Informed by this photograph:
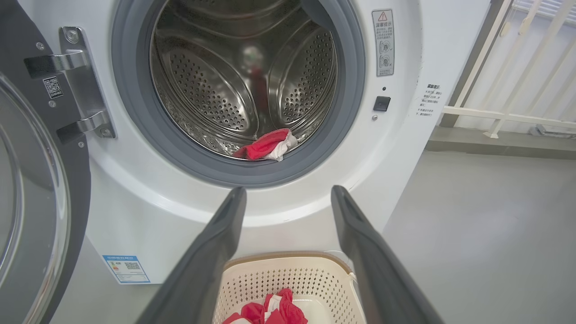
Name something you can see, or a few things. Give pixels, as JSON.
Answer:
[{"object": "door", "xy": [31, 189]}]

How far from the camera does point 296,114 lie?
27.97 inches

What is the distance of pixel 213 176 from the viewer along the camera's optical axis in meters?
0.384

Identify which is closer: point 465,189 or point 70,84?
point 70,84

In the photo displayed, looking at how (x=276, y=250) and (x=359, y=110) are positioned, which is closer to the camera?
(x=359, y=110)

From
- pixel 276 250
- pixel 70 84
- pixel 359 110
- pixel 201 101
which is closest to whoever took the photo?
pixel 70 84

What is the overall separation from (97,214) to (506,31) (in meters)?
1.995

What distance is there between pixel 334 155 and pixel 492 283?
692 mm

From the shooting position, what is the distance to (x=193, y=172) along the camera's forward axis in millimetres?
373

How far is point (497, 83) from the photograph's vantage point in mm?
1331

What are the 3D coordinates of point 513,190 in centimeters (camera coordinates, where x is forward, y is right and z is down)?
(109.3, 116.0, 8.4)

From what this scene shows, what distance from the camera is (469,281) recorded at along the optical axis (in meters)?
0.638

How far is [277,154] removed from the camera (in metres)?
0.440

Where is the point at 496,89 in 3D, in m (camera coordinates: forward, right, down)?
(1.362, 1.342, -0.553)

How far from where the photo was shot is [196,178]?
382 mm

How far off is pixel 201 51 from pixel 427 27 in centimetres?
55.1

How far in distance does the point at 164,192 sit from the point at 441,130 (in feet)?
5.699

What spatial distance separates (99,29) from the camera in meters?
0.247
